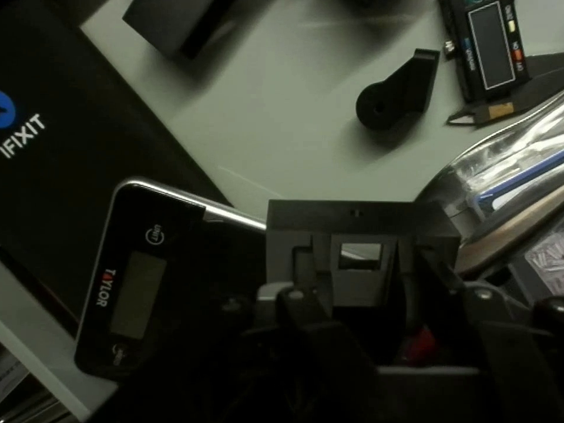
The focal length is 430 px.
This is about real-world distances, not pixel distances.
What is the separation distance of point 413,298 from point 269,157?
14.0 centimetres

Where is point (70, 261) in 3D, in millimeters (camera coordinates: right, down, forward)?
(-135, 32, 275)

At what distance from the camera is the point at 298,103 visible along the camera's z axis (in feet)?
0.836

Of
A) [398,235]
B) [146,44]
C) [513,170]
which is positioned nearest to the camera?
[398,235]

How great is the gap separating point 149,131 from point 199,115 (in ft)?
0.103

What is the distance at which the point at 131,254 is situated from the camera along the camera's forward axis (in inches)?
10.29

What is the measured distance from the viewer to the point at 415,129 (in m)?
0.252

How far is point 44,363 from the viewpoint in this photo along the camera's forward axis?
28.1 cm

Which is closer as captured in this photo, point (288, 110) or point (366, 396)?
point (366, 396)

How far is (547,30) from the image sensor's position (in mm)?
227

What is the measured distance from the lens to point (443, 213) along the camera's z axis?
0.584ft

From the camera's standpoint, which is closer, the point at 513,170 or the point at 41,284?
the point at 513,170

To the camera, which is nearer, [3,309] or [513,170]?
[513,170]

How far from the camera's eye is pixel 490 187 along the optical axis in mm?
229

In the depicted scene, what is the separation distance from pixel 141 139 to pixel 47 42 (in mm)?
69

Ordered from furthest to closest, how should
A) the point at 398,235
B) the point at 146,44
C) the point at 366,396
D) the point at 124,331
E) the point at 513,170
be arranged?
the point at 124,331
the point at 146,44
the point at 513,170
the point at 398,235
the point at 366,396

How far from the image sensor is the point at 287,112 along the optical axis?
25.8 cm

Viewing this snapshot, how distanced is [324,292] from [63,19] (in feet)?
0.684

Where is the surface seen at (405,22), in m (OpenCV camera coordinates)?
(0.066, -0.102, 0.233)

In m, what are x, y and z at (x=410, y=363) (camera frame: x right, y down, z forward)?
(0.082, 0.097, 0.273)

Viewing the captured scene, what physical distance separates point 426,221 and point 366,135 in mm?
98

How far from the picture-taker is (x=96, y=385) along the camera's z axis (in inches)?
11.93

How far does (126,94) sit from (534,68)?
0.743 ft
